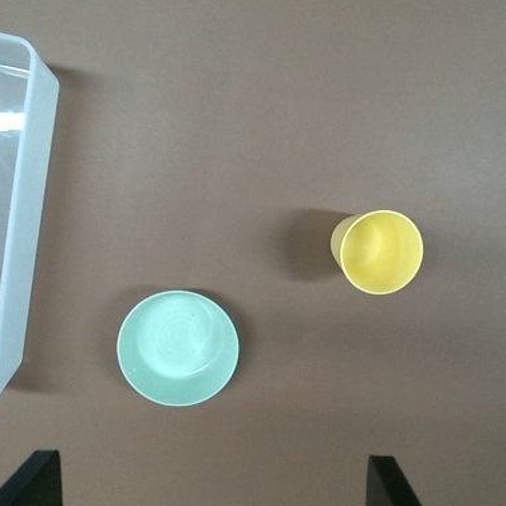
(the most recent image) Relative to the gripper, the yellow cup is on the right.
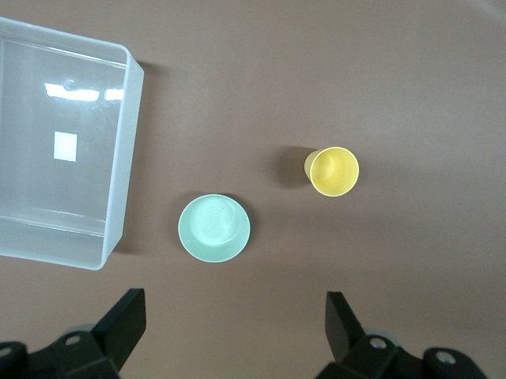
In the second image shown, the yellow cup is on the right.
